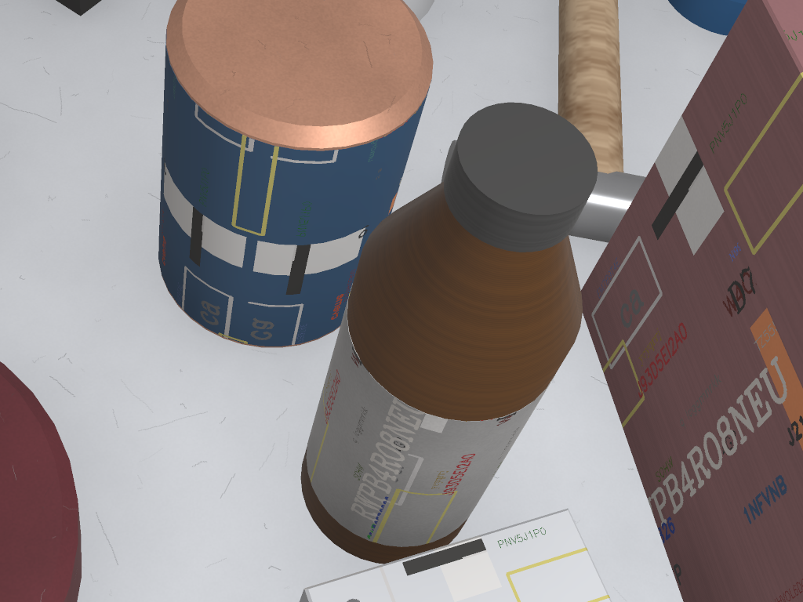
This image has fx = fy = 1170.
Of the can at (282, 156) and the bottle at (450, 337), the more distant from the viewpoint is the can.
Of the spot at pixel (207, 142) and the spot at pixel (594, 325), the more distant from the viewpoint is the spot at pixel (594, 325).
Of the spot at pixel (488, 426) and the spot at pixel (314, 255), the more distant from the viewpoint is the spot at pixel (314, 255).
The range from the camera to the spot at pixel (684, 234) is 0.352 m.
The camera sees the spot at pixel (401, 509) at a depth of 0.325 m.
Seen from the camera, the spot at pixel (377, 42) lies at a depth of 0.325 m.
